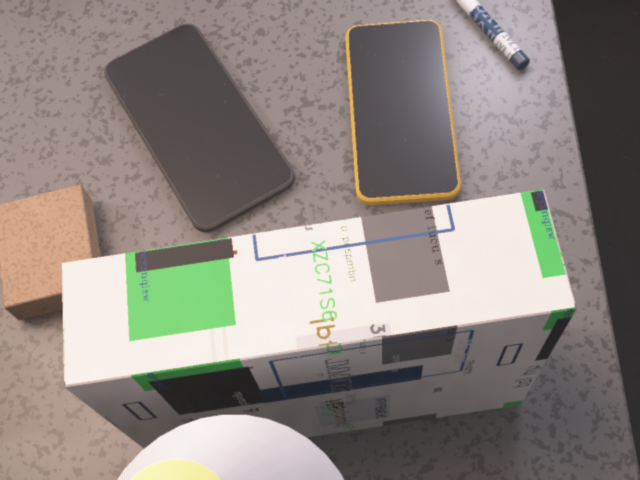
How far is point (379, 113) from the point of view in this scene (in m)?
0.61

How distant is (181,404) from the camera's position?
0.42 metres

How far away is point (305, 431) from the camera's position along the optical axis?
0.51 meters

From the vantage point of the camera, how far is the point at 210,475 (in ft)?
0.70

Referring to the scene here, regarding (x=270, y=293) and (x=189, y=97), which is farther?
(x=189, y=97)

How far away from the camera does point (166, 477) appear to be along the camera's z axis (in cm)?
21.4

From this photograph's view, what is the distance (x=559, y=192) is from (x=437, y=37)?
0.14 m

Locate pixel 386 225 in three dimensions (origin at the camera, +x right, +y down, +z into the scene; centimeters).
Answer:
(3.0, -0.6, 39.1)

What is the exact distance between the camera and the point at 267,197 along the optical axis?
0.59 metres

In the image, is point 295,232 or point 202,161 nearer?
point 295,232

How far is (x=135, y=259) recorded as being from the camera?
39.2 centimetres

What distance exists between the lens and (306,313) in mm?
376

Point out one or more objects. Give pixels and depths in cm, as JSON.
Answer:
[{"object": "phone", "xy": [401, 113], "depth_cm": 60.5}]

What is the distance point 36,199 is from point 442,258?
0.31 meters

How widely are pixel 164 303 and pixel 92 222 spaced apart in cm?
22.2

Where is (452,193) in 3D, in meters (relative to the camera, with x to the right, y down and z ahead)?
(0.087, -0.031, 0.578)

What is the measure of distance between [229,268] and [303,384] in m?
0.07

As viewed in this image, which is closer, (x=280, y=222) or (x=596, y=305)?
(x=596, y=305)
